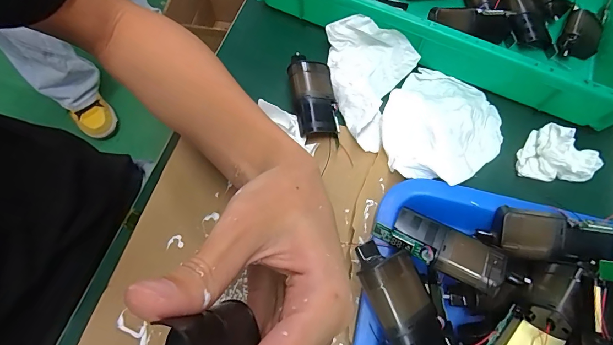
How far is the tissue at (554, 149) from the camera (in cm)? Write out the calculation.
Endpoints: (515, 165), (603, 164)
Actual size ~ 7.4 cm
Size in the image = sqrt((603 - 515)**2 + (165 - 164)**2) = 88 px
Focal length ~ 360 px
Depth = focal length * actual size / size in the image = 360 * 7.4 / 88 = 30.3 cm
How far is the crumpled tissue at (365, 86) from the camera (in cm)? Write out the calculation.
Endpoints: (370, 18), (371, 152)
Actual size ~ 11.9 cm
Size in the image = sqrt((371 - 370)**2 + (152 - 18)**2) = 134 px
Depth = focal length * actual size / size in the image = 360 * 11.9 / 134 = 32.0 cm
